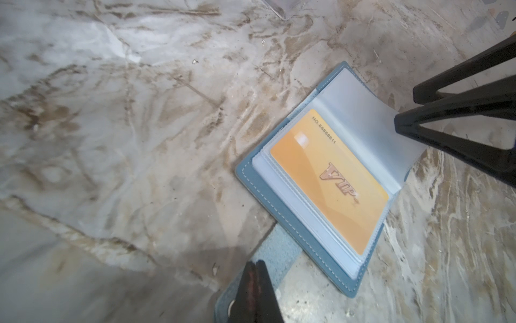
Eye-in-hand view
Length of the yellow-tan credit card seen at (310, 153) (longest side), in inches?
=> 3.4 in.
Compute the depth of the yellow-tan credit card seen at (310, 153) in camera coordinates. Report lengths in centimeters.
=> Close to 12.7 cm.
